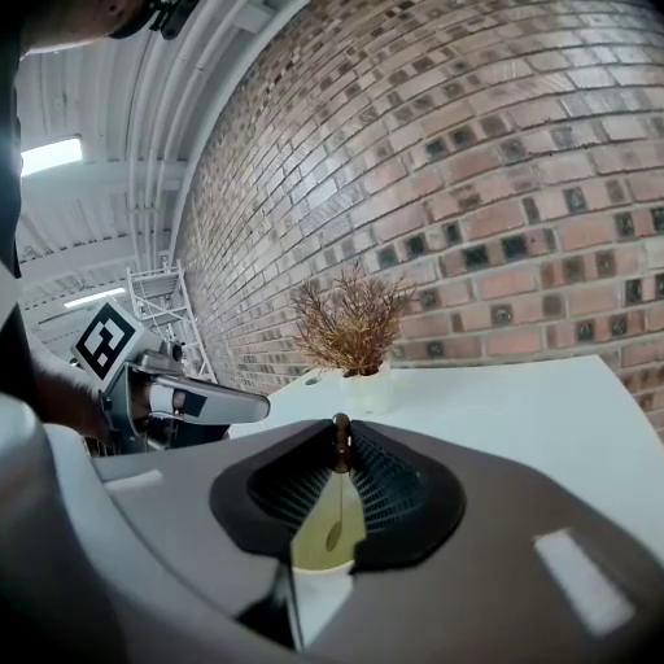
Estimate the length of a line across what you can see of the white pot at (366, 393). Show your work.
Physical span: about 8.8 cm
Edge pixels: (343, 387), (391, 387)
Span in pixels = 391 - 343 = 48 px
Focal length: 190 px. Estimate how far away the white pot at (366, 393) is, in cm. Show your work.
Distance = focal length * physical span / span in pixels = 190 * 8.8 / 48 = 34.8 cm
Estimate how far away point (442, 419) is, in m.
0.271
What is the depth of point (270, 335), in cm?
89.1
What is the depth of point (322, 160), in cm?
46.2
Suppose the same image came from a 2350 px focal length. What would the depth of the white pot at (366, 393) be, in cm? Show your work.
Distance = focal length * physical span / span in pixels = 2350 * 8.8 / 48 = 430.8 cm
